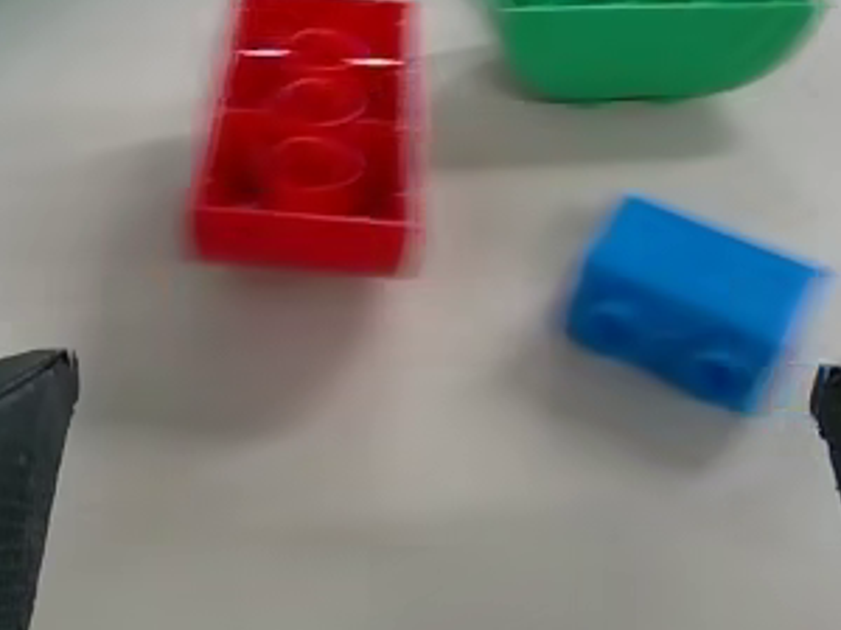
Measuring sideways from the blue block at (685, 301), which edge of the frame, right or left, could a ruler reach only in the longest distance?
left

To grab the blue block at (685, 301) from the side while staying clear of the red block at (304, 175), approach from its left or right side, camera's view?
right

If a level laser beam moves downward across the image from its top, which of the blue block at (685, 301) or the red block at (304, 175) does it cross first?
the red block

